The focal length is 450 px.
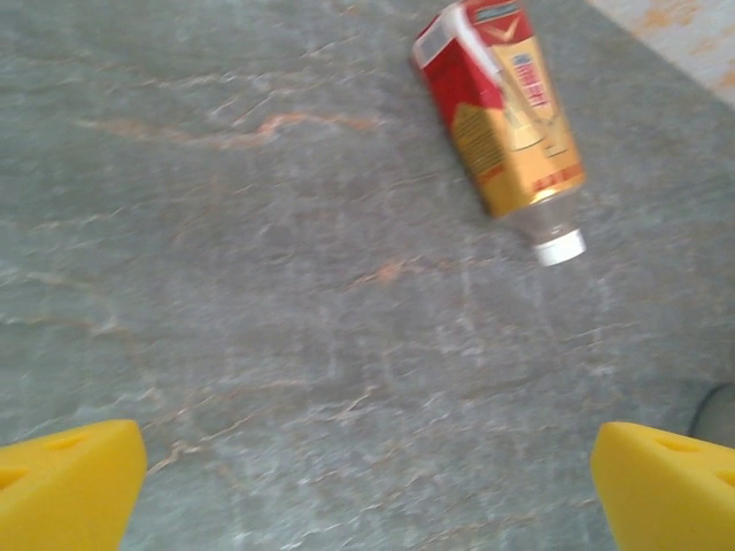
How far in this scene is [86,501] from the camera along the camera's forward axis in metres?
0.08

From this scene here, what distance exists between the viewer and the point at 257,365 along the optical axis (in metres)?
0.24

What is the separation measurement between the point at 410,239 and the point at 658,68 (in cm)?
40.8

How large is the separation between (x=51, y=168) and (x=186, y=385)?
0.12 m

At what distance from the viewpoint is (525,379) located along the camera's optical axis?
32.0 centimetres

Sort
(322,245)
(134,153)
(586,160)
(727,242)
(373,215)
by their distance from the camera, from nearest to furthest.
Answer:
(134,153), (322,245), (373,215), (586,160), (727,242)

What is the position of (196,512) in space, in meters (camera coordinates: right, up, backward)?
(-0.078, -0.112, -0.212)

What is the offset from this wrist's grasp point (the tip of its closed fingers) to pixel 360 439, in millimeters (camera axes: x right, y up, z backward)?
(-2, -57, -162)

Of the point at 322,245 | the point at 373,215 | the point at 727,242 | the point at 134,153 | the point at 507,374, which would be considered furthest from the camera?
the point at 727,242

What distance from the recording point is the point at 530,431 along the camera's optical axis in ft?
1.02

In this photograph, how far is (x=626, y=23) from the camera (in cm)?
47.3

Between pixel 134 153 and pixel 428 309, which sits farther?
pixel 428 309

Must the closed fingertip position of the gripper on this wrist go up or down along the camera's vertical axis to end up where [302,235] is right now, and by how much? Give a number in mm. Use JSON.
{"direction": "up", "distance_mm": 58}

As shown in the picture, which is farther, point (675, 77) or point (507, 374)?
point (675, 77)

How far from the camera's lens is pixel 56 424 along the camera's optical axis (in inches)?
7.65

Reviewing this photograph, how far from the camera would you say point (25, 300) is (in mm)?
198

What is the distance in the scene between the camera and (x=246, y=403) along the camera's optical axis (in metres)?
0.23

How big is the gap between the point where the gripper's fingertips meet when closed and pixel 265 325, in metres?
0.16

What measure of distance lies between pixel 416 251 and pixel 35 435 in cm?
22.2

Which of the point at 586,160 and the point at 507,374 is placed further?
the point at 586,160

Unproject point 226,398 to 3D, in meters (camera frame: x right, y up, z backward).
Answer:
(-0.068, -0.062, -0.228)

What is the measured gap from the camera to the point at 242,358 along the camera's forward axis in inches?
9.25

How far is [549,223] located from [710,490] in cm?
25.3

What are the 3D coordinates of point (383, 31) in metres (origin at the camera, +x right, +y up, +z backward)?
(0.015, 0.175, -0.321)

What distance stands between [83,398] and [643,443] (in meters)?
0.21

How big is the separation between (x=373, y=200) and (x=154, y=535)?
0.700 ft

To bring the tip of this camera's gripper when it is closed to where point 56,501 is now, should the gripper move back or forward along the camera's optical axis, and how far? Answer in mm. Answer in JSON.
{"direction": "back", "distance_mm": 25}
